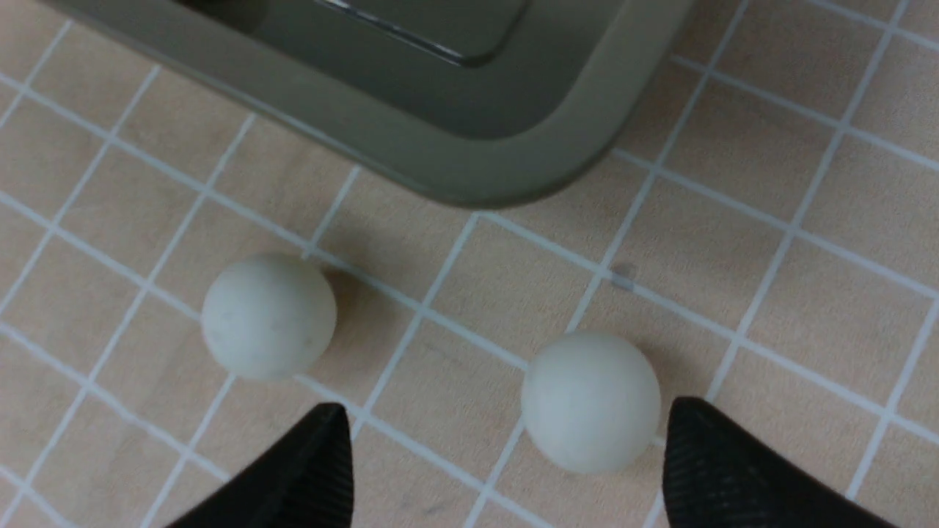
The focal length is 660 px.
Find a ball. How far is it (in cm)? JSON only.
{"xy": [591, 397], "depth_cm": 17.8}
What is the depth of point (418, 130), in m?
0.142
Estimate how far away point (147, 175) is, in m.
0.252
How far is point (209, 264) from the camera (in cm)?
24.1
